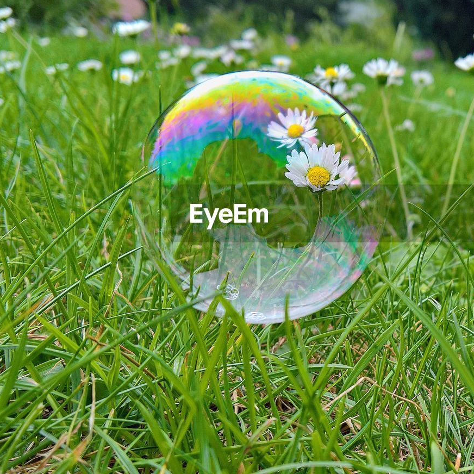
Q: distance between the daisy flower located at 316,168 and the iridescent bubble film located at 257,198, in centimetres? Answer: 4.5 cm.
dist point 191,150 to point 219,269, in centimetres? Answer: 4.6 cm.
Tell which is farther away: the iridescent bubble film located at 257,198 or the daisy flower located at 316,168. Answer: The iridescent bubble film.
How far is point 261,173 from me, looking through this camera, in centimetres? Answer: 29.0 cm.
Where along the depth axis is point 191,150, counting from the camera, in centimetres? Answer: 26.0 cm.
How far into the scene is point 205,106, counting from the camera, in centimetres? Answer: 26.3 cm.
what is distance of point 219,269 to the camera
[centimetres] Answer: 25.1 cm.
